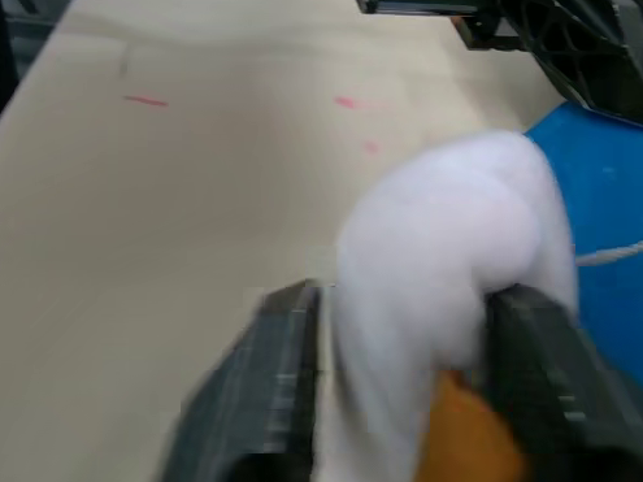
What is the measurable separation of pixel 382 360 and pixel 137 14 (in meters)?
0.245

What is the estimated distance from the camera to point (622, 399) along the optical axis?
5.9 centimetres

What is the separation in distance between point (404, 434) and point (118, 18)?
25.0cm

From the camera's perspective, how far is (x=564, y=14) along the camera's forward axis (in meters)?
0.137

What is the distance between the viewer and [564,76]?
0.145 m

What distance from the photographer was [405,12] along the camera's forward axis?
16.6 centimetres

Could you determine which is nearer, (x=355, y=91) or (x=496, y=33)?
(x=496, y=33)

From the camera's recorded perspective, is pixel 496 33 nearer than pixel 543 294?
No

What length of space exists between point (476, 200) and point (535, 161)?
2.3cm

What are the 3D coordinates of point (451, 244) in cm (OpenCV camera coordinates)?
(2.0, 0.1, 7.7)

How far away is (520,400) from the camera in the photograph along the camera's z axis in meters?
0.066

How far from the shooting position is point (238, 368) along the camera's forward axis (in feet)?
0.221

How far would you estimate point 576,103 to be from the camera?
0.147 meters

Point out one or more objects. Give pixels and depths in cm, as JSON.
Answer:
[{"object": "white plush toy", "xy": [452, 241], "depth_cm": 7.7}]

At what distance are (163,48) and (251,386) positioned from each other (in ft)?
0.720

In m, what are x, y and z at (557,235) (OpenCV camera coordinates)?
(0.044, -0.001, 0.092)

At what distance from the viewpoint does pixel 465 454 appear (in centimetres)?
6.4

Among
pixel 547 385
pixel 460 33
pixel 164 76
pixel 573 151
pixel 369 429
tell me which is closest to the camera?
pixel 547 385
